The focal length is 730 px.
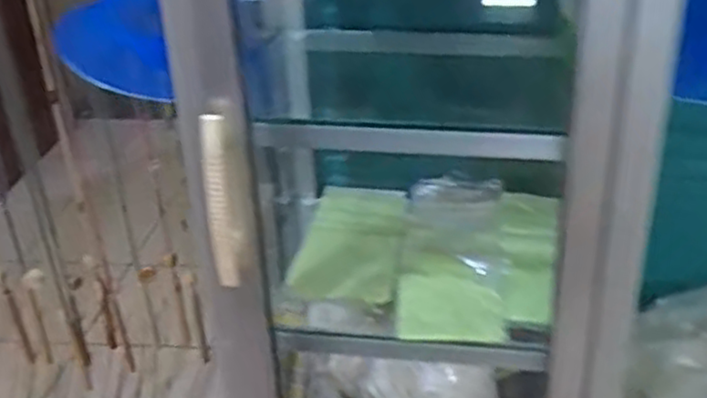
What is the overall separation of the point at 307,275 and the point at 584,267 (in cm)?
28.6

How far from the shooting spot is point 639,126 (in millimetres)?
486

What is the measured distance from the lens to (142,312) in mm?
1513

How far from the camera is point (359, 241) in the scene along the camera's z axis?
75.0 cm

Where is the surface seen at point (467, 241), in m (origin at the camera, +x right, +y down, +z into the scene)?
(0.117, 0.043, 0.744)

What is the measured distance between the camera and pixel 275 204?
891mm

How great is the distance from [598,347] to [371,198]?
0.33 meters

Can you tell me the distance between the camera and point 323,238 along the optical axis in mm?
771

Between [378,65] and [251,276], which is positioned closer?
[251,276]

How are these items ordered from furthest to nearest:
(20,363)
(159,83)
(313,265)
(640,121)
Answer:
(20,363), (159,83), (313,265), (640,121)

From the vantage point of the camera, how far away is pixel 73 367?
1.67 metres

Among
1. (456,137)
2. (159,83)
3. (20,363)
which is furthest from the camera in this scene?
(20,363)

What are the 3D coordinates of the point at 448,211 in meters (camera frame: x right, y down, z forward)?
(0.109, 0.014, 0.829)

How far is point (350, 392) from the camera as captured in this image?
816 millimetres

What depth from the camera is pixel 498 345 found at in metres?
0.64

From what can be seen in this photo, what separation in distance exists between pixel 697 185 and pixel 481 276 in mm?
348

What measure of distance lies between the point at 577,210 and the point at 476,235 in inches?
8.86

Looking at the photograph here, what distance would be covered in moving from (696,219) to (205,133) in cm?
66.1

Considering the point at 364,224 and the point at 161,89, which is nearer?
the point at 364,224

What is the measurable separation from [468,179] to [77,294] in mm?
1046

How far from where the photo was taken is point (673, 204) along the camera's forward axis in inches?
34.68

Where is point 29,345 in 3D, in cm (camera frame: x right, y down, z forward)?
(-66.8, 30.0, 158.6)

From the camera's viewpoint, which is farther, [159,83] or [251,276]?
[159,83]
